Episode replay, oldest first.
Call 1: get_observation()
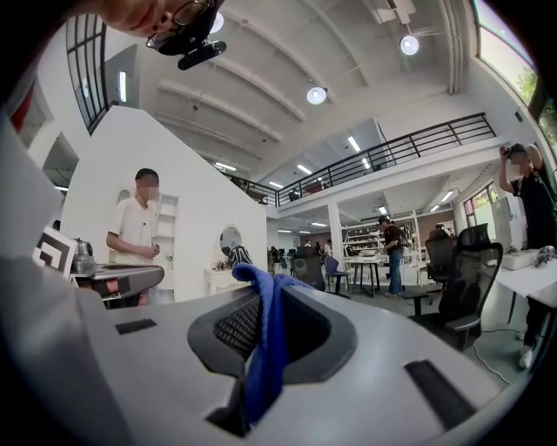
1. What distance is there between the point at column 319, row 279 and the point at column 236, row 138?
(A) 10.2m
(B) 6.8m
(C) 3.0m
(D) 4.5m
B
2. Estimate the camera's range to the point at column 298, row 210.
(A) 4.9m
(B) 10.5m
A
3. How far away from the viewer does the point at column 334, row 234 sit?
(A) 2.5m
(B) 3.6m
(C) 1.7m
B
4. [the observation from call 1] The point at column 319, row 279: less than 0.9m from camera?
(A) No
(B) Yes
A
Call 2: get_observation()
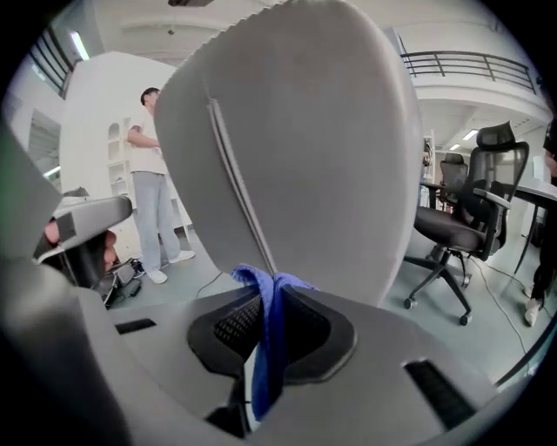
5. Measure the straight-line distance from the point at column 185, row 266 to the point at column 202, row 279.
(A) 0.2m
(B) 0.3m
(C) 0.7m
B
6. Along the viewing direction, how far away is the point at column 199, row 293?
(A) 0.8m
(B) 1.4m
A
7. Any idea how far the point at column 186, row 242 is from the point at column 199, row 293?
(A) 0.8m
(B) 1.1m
B
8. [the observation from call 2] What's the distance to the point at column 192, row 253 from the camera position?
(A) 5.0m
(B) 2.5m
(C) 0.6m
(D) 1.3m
D
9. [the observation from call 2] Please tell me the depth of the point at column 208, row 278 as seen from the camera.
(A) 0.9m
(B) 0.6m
A
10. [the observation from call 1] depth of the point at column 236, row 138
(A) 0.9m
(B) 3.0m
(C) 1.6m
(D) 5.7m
D
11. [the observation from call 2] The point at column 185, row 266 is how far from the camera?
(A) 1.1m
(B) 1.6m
A
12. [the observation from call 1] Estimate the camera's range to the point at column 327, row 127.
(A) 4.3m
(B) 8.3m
A
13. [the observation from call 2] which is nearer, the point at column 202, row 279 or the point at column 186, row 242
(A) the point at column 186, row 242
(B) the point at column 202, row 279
B
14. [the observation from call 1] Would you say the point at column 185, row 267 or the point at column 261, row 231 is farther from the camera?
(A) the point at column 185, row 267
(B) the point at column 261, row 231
B
